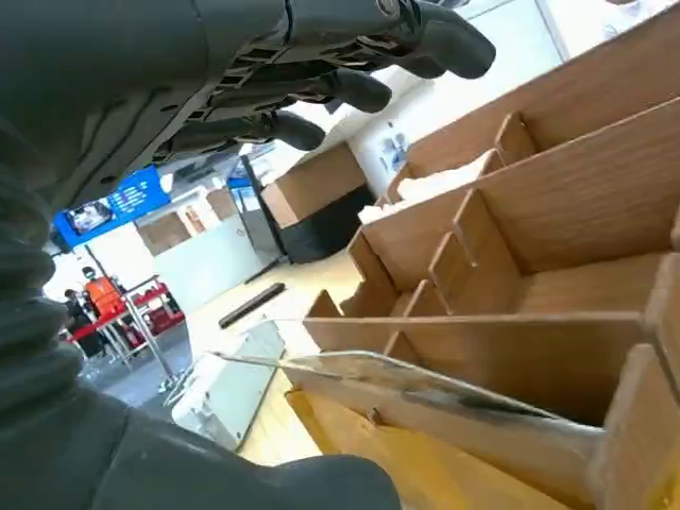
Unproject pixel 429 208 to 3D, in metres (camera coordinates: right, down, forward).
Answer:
(0.042, -0.021, 0.211)

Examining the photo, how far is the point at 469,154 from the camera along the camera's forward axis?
0.766 feet

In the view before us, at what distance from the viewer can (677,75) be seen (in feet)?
0.504

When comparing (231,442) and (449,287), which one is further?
(231,442)

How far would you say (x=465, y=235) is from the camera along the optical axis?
18.2cm

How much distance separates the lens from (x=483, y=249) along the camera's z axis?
0.187 metres

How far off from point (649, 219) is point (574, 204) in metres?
0.025

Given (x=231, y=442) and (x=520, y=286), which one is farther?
(x=231, y=442)

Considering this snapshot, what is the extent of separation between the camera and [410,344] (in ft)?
0.530

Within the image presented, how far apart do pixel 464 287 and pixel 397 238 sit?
0.064m

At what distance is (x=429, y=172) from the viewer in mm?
258

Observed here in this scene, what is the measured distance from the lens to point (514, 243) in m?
0.191

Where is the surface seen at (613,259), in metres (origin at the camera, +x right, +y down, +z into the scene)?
(0.103, 0.002, 0.166)

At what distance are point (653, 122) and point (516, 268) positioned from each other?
0.262 feet

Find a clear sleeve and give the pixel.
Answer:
[400, 376]

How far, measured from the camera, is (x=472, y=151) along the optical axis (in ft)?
0.758

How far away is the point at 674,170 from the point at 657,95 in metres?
0.042
